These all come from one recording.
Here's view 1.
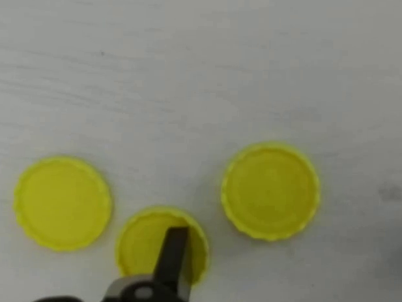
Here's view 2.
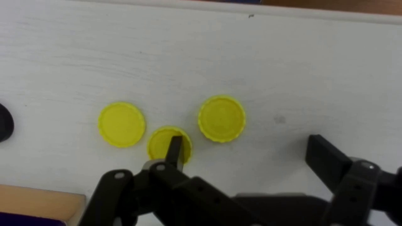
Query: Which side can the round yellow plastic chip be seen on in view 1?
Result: left
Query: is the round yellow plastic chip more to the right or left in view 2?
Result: left
